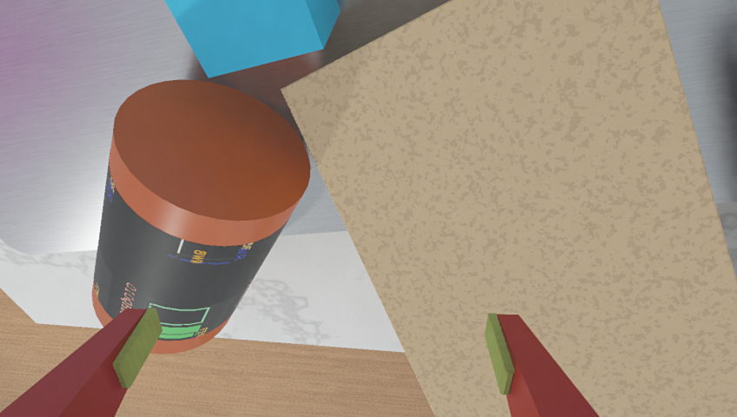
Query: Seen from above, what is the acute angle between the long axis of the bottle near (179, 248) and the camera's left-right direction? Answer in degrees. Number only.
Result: 62
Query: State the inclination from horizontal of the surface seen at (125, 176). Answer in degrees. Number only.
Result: 36
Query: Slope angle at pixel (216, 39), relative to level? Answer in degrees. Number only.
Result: 0
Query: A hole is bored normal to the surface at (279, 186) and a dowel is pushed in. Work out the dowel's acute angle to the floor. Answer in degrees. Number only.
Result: 0
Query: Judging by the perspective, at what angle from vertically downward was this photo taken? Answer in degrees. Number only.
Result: 44
